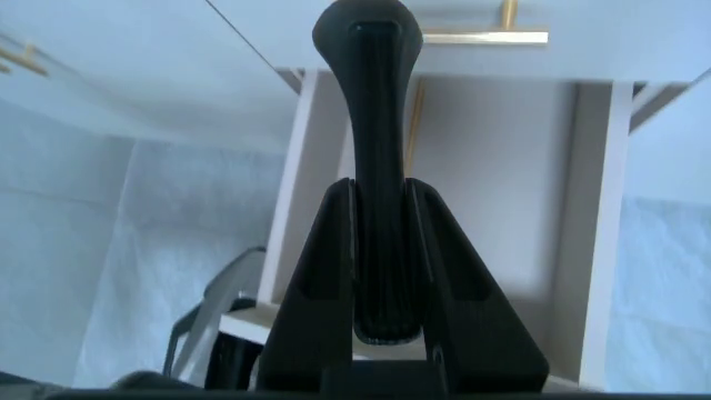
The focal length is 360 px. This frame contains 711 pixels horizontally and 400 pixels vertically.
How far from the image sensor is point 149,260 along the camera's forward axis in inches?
45.16

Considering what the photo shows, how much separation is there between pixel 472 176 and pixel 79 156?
1092mm

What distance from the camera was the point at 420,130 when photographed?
1.835ft

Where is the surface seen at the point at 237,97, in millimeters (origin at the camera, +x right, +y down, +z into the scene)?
(-177, -153, 553)

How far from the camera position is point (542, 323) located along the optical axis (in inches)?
18.16

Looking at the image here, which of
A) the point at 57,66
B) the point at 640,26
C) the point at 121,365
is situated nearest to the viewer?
the point at 640,26

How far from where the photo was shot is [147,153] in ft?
3.885

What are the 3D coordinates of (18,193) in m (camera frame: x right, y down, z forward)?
(-0.847, -0.009, 0.913)

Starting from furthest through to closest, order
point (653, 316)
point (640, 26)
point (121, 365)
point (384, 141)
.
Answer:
point (121, 365) → point (653, 316) → point (640, 26) → point (384, 141)

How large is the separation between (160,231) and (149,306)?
0.772ft

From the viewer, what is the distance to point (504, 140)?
52.0cm

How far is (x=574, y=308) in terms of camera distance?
14.57 inches

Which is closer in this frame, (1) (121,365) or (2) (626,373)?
(2) (626,373)

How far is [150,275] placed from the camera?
1142mm

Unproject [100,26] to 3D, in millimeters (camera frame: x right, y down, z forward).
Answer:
(-275, -187, 393)

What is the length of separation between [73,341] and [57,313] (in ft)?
0.379

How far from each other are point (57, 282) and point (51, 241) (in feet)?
0.413

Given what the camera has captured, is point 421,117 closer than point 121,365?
Yes

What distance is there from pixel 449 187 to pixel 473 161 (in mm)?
51

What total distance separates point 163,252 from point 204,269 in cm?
15.8

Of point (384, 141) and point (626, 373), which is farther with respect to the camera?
point (626, 373)

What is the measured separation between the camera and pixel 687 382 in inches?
29.52

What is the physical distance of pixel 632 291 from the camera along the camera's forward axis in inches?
30.84
